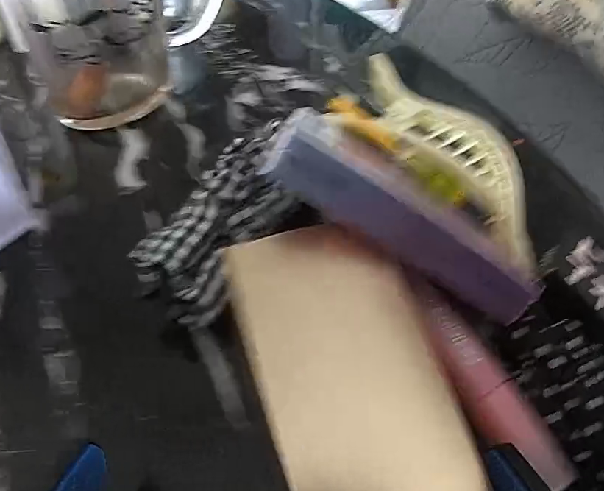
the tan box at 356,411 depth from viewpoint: 4.0in
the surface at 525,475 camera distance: 3.3in
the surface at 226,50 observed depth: 11.3in
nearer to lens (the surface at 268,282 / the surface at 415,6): the surface at 268,282
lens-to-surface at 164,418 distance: 5.3in
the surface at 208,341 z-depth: 6.0in
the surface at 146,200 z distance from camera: 7.7in
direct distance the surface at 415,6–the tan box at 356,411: 19.7in
